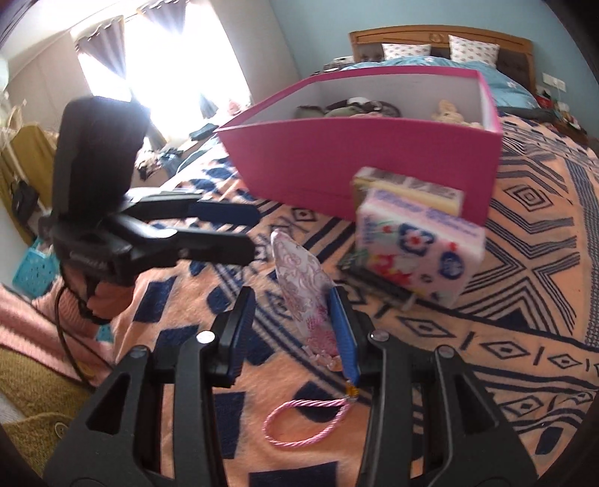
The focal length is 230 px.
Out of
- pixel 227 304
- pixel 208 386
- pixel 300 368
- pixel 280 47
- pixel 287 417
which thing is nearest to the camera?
pixel 208 386

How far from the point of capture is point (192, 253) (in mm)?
112

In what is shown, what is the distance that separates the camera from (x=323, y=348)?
12.0 cm

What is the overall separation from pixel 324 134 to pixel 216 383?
6.54 inches

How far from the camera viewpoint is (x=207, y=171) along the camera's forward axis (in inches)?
18.28

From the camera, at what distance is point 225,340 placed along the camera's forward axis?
7.6 cm

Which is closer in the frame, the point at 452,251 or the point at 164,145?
the point at 452,251

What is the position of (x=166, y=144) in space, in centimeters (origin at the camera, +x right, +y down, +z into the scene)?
(-134.5, -98.2, 209.3)

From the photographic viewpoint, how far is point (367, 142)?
0.142 m

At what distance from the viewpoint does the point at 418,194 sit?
0.121m

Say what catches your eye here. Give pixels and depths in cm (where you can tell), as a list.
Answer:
- patterned blanket [524, 299]
- pink embroidered pouch [303, 284]: 11.6 cm

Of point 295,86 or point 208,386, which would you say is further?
point 295,86

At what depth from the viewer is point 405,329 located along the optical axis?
13.3 cm

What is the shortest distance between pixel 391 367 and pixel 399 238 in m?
0.072

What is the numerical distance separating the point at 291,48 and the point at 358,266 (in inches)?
133.08

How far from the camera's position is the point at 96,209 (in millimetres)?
117

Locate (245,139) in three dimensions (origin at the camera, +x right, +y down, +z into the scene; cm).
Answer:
(-4.8, -10.2, 22.7)

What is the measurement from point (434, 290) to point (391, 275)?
3.1 cm
